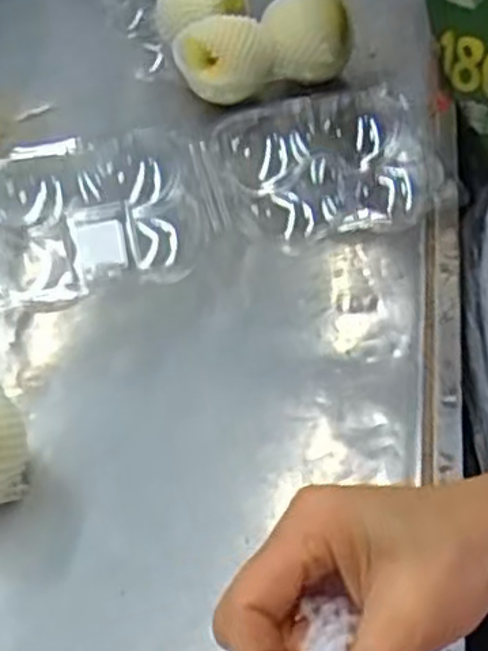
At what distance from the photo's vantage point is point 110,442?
71.8 cm

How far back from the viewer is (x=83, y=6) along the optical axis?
4.112 feet

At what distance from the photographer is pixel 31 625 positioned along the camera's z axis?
607 mm

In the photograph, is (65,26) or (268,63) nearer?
(268,63)

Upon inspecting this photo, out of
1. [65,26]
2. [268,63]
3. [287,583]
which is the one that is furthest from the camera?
[65,26]

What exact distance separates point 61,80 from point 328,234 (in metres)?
0.47

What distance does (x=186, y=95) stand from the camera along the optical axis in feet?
3.13

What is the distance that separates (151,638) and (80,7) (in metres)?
0.94

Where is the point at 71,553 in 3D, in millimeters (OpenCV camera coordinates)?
(-119, 157, 646)

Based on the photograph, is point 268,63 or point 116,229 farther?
point 268,63

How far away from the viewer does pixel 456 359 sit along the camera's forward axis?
2.260 ft

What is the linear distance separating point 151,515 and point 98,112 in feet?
1.88

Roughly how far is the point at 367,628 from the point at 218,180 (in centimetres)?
60.9

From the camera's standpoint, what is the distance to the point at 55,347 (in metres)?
0.78

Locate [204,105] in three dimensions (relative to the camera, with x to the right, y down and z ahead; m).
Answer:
(-0.043, -0.239, 0.978)

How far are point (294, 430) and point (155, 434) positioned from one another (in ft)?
0.36

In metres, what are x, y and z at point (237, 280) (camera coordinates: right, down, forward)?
(-0.006, -0.040, 0.813)

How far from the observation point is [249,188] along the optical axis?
0.85 m

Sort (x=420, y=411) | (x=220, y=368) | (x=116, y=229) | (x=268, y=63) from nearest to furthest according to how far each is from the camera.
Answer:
(x=420, y=411) < (x=220, y=368) < (x=116, y=229) < (x=268, y=63)

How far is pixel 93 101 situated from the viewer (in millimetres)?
1082

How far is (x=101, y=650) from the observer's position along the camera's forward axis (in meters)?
0.59

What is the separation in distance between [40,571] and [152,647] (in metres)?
0.10

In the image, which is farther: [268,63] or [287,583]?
[268,63]
